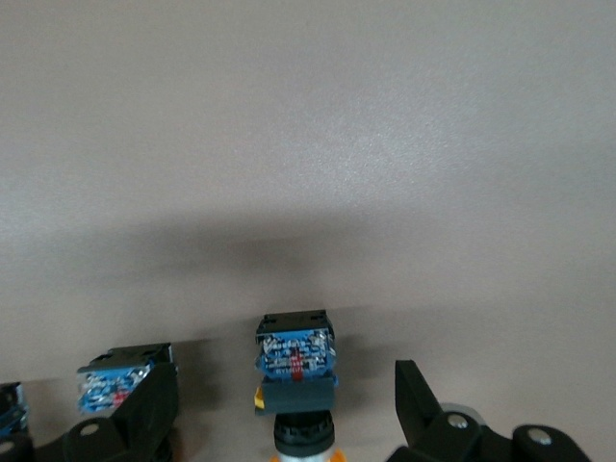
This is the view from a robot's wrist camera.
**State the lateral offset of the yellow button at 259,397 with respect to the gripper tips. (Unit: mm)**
Best guess: 14 millimeters to the left.

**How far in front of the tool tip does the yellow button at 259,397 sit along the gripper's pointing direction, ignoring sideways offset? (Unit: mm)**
Around 13 millimeters forward.

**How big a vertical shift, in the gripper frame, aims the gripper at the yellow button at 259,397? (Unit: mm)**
Approximately 22 millimeters down.

